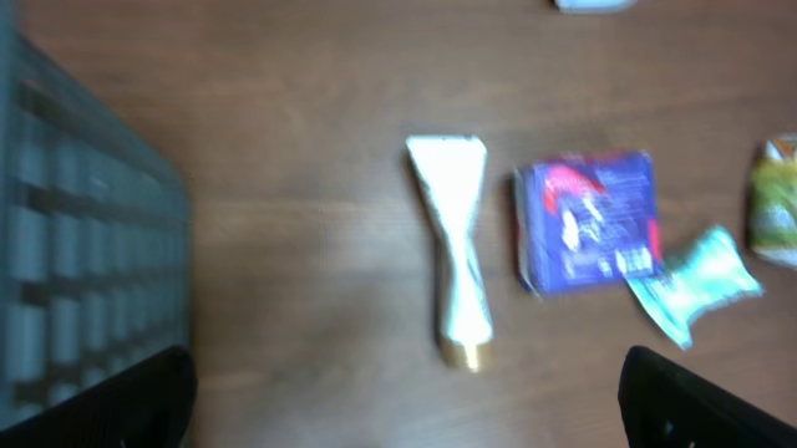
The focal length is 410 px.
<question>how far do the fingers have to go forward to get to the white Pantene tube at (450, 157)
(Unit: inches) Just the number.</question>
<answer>11.6</answer>
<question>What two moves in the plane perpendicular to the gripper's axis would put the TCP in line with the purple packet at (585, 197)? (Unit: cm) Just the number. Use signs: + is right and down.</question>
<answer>[+16.9, +6.6]</answer>
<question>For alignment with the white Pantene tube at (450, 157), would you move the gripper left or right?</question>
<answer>right</answer>
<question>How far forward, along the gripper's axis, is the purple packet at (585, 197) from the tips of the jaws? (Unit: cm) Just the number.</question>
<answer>27.0</answer>
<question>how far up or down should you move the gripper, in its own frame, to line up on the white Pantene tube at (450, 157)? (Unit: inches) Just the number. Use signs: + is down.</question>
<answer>+1.4</answer>
